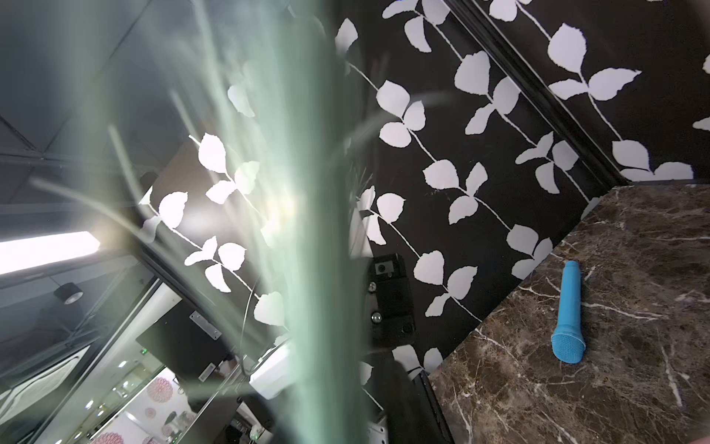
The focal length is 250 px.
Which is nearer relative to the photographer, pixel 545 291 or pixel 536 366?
pixel 536 366

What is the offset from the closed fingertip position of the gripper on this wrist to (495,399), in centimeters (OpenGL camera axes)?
(30.5, -28.8, -43.3)

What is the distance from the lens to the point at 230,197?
27.19 inches

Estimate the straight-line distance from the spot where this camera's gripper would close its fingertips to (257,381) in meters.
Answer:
0.10

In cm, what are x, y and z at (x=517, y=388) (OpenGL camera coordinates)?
(34.0, -30.5, -50.7)

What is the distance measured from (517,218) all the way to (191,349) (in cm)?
105.6

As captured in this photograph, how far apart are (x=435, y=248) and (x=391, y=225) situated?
0.14 m

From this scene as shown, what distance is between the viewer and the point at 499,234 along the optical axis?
0.71 metres

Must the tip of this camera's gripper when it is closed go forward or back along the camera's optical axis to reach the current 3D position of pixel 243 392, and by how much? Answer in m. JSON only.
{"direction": "forward", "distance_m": 0.340}

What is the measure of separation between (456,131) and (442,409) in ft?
2.36

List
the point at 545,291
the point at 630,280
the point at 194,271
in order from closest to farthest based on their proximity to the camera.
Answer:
the point at 630,280
the point at 545,291
the point at 194,271

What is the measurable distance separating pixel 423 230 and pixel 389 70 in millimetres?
410

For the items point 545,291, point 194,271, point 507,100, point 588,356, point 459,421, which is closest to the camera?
point 459,421

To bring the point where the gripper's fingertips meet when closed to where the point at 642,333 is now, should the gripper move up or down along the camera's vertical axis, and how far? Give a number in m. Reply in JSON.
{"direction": "down", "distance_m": 0.112}

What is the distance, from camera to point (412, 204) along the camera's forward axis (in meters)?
0.70

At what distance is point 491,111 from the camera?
667mm

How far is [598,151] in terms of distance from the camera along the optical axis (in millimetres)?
653

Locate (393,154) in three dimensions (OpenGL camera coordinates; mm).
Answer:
(115, 188, -683)

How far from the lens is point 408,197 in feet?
2.29

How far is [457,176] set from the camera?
690mm

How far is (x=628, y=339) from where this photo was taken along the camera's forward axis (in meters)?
0.42

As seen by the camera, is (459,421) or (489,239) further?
(489,239)

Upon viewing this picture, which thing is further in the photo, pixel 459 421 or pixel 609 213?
pixel 609 213

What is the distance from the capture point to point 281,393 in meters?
0.09

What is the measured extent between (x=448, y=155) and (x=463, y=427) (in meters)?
0.70

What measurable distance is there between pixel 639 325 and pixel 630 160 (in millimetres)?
411

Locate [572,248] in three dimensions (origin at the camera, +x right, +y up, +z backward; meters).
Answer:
(0.564, -0.048, -0.632)
